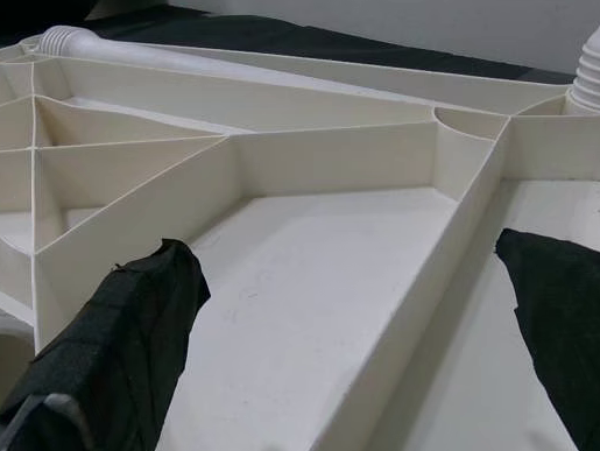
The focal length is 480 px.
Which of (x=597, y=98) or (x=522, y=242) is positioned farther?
(x=597, y=98)

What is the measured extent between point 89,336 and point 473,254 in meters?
0.174

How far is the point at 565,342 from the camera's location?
0.260 feet

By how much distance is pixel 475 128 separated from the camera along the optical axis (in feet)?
0.817

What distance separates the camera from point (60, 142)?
13.16 inches

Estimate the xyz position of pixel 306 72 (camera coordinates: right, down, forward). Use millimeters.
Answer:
(6, -105, 332)

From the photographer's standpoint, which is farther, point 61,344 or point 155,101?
point 155,101

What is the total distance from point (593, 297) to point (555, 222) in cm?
16.7

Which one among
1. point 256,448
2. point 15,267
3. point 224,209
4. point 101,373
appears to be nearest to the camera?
point 101,373

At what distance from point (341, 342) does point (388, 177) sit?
0.113 meters

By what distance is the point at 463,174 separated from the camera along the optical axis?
24.0cm

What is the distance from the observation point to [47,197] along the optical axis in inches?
10.13

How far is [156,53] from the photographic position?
15.45 inches

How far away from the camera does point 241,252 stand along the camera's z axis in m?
0.231

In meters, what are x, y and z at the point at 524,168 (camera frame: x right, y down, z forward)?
(0.120, -0.030, 0.248)

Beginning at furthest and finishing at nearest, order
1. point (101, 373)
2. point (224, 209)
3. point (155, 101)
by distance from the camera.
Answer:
point (155, 101) → point (224, 209) → point (101, 373)

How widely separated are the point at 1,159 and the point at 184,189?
0.343 ft

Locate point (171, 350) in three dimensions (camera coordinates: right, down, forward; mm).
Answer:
(-23, 23, 89)

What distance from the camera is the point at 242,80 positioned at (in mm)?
336

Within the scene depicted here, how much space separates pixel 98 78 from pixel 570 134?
36.3cm

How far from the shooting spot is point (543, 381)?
87 mm

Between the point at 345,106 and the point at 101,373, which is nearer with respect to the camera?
the point at 101,373
